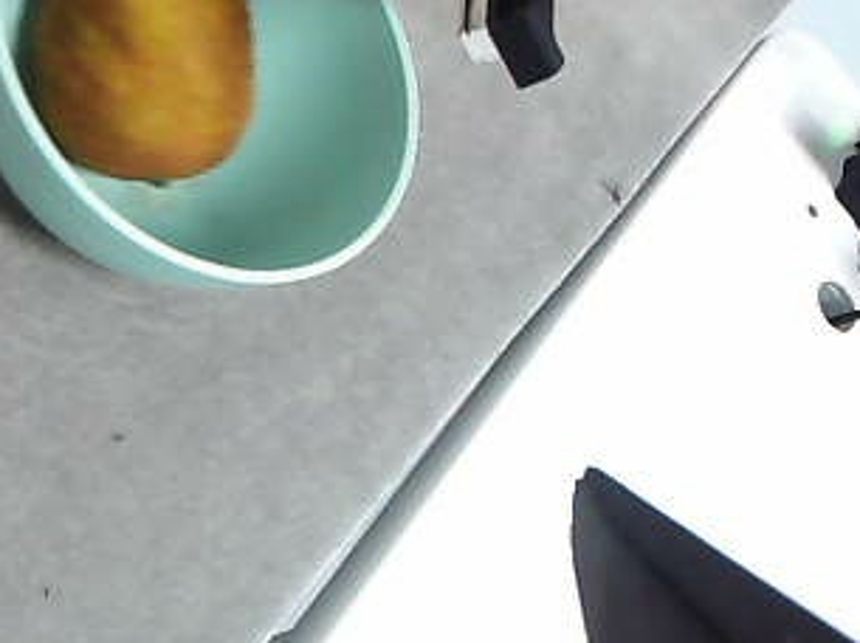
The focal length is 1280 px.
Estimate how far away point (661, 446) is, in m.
0.408
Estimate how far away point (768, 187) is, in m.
0.480
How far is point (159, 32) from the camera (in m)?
0.309
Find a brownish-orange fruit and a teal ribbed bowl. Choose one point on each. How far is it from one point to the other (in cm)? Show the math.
Brownish-orange fruit: at (142, 18), depth ~ 30.8 cm
Teal ribbed bowl: at (311, 187), depth ~ 33.4 cm
Gap across the image ~ 5.8 cm
Depth gap = 33.4 - 30.8 = 2.6 cm
Total distance = sqrt(gap across the image**2 + depth gap**2) = sqrt(5.8**2 + 2.6**2) = 6.4 cm
